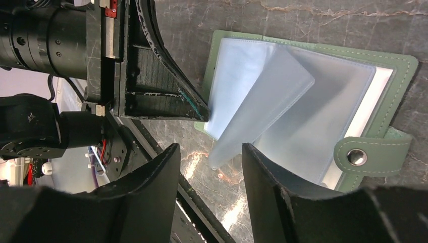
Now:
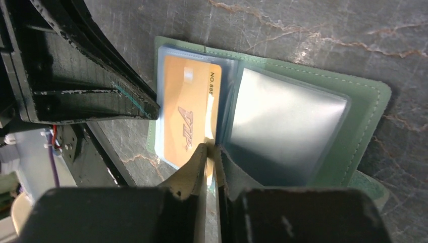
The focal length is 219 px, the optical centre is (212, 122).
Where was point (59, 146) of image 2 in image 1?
[105, 162]
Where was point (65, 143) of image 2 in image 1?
[112, 157]
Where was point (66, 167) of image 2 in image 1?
[108, 182]
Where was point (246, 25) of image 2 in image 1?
[299, 19]
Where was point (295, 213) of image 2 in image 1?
on the gripper
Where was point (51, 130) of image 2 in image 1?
[97, 149]
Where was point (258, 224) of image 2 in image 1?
on the gripper
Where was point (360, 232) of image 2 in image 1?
on the gripper
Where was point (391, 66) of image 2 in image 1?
out of view
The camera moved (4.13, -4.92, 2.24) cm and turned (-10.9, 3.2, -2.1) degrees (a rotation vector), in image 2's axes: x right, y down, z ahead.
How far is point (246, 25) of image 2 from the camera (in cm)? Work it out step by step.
In image 1: (299, 19)
Lens distortion: small
Without the rotation = (299, 19) rotated by (10.9, -3.2, 2.1) degrees = (299, -31)
Shift in y = -31 - 25 = -56 px
Pixels from centre = -31 - 122 = -153 px
Depth = (focal length * move down - pixels from centre * move ahead) / shift = (219 * (-4.92) - (-153) * 2.24) / (-56) = (-1077.48 - (-342.72)) / (-56) = -734.76 / (-56) = 13.1 cm
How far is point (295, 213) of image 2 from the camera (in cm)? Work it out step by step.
In image 1: it moves with the camera, so can't triangulate
Depth by eye: about 3.1 cm
